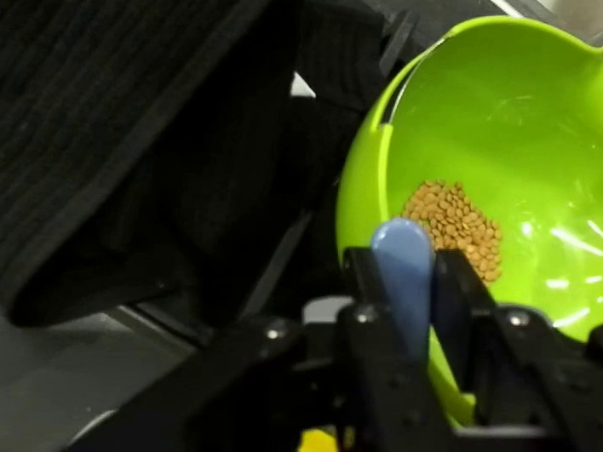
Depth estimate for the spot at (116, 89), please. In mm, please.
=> Along the camera's viewing axis, the spot at (116, 89) is 202mm out.
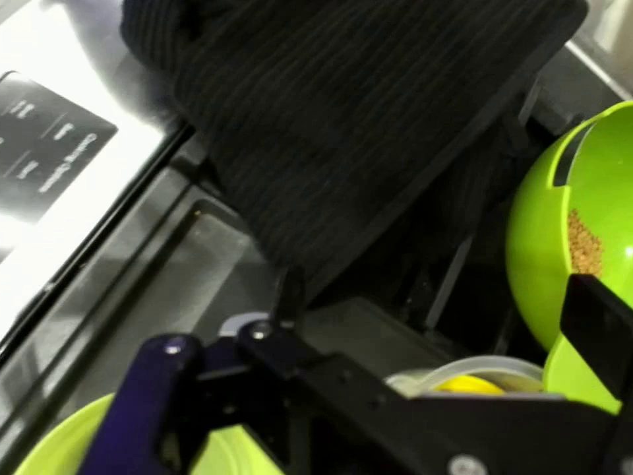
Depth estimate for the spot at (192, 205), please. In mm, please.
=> Along the camera's viewing axis, the spot at (192, 205) is 276mm out.
